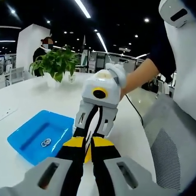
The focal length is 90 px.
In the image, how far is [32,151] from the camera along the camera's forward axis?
0.139 metres

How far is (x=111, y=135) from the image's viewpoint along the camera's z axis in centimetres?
26.1

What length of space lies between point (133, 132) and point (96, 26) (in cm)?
417.3

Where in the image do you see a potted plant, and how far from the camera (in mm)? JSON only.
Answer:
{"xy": [55, 63], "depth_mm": 505}

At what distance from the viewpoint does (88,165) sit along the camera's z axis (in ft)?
0.507

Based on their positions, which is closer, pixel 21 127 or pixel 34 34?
pixel 21 127

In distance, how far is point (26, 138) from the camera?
0.522 feet

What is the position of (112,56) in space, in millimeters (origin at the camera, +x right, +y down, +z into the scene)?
(986, -2709, 5175)

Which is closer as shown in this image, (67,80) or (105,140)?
(105,140)

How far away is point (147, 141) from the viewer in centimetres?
24.0

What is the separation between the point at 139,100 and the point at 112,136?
3.361 metres

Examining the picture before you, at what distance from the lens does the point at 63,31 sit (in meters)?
3.016

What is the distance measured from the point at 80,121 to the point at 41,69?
0.590 m

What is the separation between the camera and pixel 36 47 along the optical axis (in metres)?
2.119

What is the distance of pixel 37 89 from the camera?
1.817ft

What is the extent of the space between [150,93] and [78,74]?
4769 millimetres

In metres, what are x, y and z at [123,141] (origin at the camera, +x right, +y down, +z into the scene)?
(0.083, 0.136, 0.240)

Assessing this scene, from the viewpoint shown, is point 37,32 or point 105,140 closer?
point 105,140
